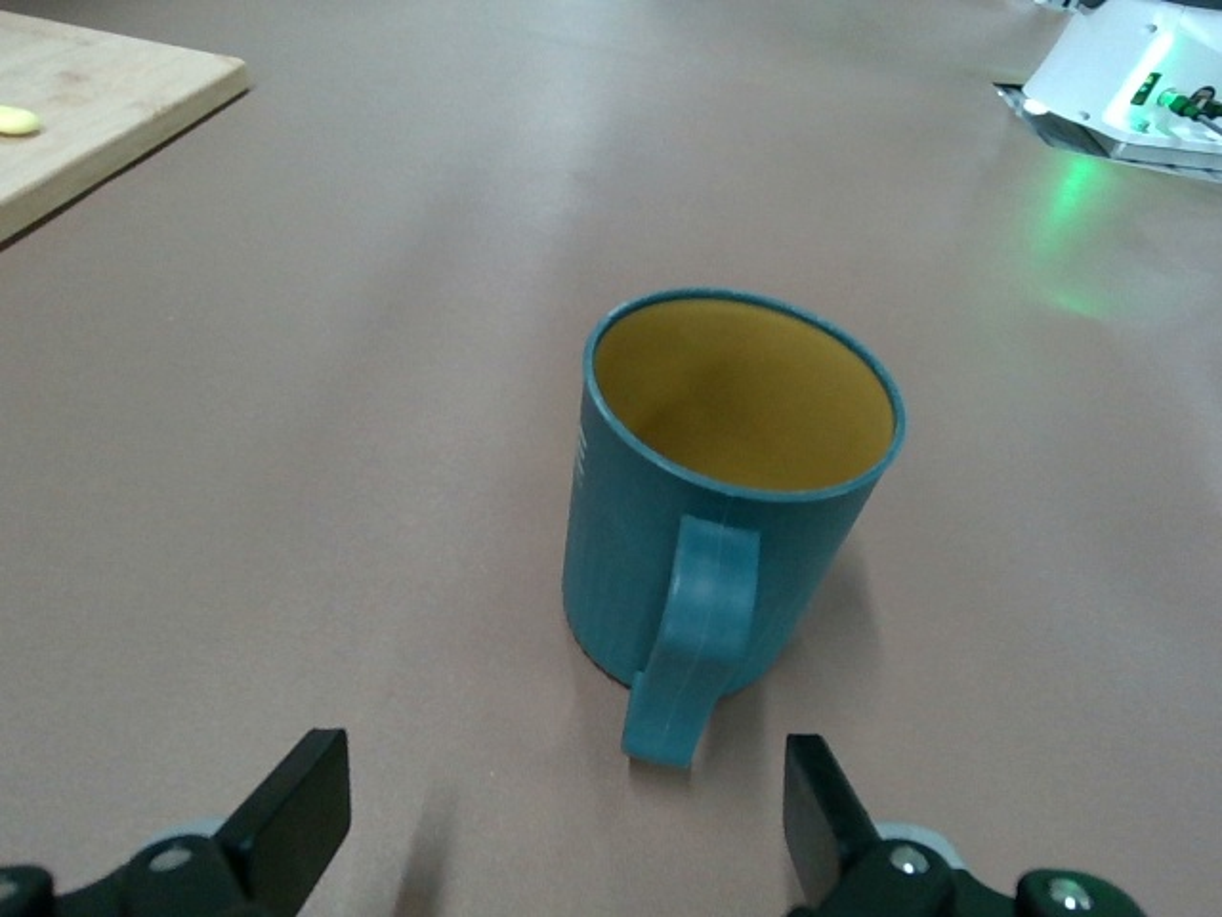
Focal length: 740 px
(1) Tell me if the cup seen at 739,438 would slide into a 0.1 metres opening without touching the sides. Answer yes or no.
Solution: yes
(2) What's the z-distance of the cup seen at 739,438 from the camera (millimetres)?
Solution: Approximately 233 millimetres.
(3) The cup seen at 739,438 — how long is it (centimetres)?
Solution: around 11.6 centimetres
